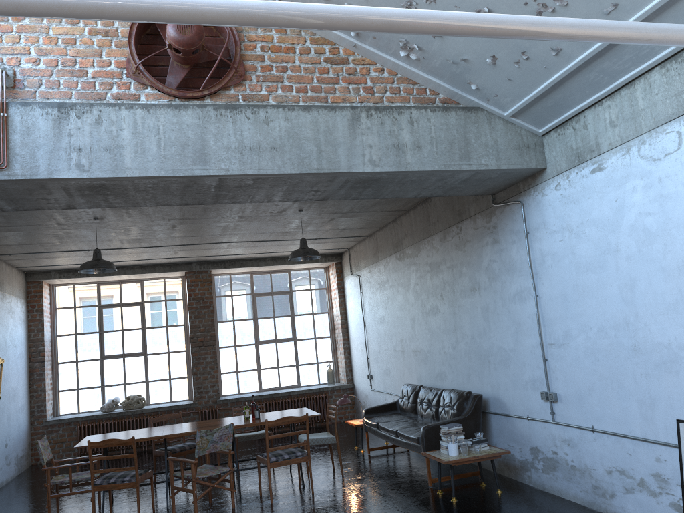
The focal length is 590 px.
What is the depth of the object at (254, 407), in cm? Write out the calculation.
Endpoints: (253, 395), (252, 420)
Actual size: about 35.4 cm
Apparent size = sqrt((253 - 252)^2 + (420 - 395)^2) = 25 px
Distance = focal length * actual size / apparent size = 590 * 35.4 / 25 = 835.4 cm
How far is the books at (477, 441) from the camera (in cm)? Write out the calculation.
Endpoints: (467, 441), (487, 440)
Actual size: about 23.9 cm
Apparent size = sqrt((487 - 467)^2 + (441 - 440)^2) = 20 px
Distance = focal length * actual size / apparent size = 590 * 23.9 / 20 = 705.0 cm
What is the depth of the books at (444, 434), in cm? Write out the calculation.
Endpoints: (439, 434), (464, 433)
Actual size: about 29.2 cm
Apparent size = sqrt((464 - 439)^2 + (434 - 433)^2) = 25 px
Distance = focal length * actual size / apparent size = 590 * 29.2 / 25 = 689.1 cm
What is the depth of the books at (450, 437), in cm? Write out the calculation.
Endpoints: (441, 438), (464, 437)
Actual size: about 27.4 cm
Apparent size = sqrt((464 - 441)^2 + (438 - 437)^2) = 23 px
Distance = focal length * actual size / apparent size = 590 * 27.4 / 23 = 702.9 cm
